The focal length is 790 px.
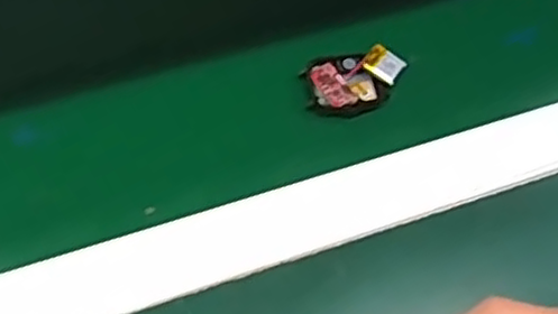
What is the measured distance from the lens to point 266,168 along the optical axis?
1.425 feet

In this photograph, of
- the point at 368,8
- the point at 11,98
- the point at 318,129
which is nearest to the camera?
the point at 318,129

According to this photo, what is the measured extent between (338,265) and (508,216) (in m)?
0.096

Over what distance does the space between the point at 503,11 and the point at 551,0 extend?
35mm

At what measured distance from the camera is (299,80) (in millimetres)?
462

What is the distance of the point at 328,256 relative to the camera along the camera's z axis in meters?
0.408

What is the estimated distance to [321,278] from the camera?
0.406 m

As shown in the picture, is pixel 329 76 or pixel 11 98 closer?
pixel 329 76

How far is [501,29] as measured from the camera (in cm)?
49.4

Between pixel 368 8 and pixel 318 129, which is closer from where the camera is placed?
pixel 318 129

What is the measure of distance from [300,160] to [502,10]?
0.581 ft

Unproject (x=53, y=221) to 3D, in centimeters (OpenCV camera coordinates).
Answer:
(-12.0, 3.4, 42.4)

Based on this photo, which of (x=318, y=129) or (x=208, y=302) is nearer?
(x=208, y=302)

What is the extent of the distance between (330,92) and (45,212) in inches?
6.69

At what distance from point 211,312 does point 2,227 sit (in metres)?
0.122

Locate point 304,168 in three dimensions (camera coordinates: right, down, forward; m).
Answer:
(0.014, 0.007, 0.436)

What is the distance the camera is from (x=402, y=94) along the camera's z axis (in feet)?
1.511

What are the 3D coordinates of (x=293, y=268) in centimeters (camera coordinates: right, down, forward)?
(0.8, 5.7, 40.4)

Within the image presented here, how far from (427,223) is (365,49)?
0.116m

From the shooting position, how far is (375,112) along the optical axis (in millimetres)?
454

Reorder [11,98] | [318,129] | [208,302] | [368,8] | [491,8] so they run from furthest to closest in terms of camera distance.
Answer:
[11,98], [368,8], [491,8], [318,129], [208,302]

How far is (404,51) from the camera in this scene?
477 millimetres

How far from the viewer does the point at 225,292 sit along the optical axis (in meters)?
0.397
